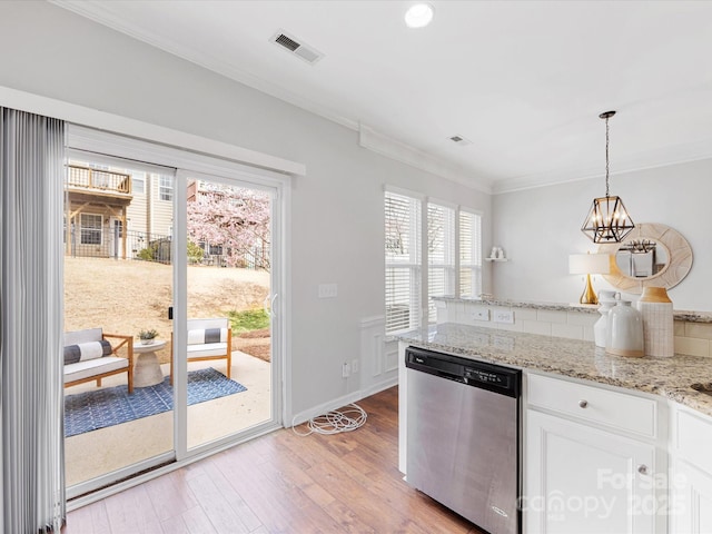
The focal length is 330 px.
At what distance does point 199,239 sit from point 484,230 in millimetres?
4569

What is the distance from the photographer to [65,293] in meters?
1.87

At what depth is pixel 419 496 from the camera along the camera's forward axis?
196 centimetres

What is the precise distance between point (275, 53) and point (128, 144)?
1120mm

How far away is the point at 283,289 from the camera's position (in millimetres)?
2746

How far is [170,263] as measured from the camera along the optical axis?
2244 millimetres

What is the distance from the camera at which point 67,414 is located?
1.93m

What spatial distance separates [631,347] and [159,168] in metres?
2.86

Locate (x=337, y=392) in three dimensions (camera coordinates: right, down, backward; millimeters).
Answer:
(-175, 1195, -3148)

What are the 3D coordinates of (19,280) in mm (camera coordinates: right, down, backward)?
(-1647, 68, -1614)

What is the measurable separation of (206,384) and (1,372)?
1209 millimetres

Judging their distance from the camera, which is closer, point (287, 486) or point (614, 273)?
point (287, 486)

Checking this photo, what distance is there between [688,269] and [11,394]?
6088 millimetres

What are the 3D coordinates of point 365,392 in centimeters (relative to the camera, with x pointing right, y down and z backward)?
(10, 129, -341)

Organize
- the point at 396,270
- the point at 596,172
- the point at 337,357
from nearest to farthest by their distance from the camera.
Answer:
the point at 337,357 → the point at 396,270 → the point at 596,172

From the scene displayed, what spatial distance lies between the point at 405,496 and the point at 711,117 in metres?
4.38

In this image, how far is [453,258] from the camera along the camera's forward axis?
4809mm

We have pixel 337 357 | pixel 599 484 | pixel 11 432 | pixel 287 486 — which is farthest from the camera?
pixel 337 357

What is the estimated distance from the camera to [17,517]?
1.59m

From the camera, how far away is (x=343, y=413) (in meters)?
3.06

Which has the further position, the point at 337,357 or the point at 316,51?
the point at 337,357

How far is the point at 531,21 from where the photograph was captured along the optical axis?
1.95 meters
